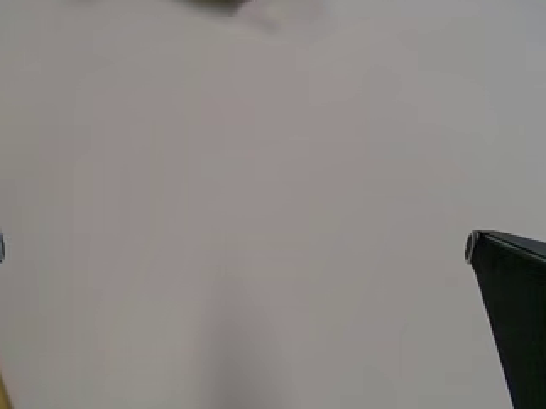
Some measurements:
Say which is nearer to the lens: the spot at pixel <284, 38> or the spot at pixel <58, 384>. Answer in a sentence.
The spot at pixel <58, 384> is in front.
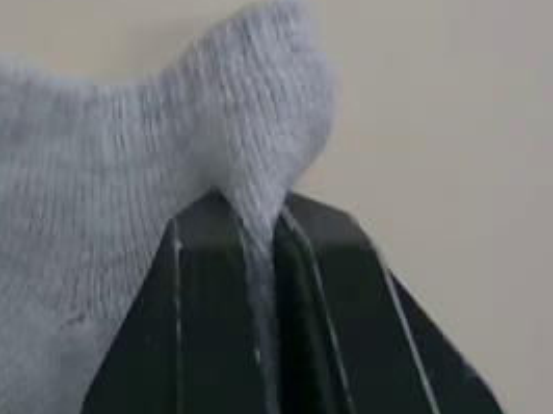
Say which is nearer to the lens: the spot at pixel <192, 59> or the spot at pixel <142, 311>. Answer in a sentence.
The spot at pixel <142, 311> is in front.
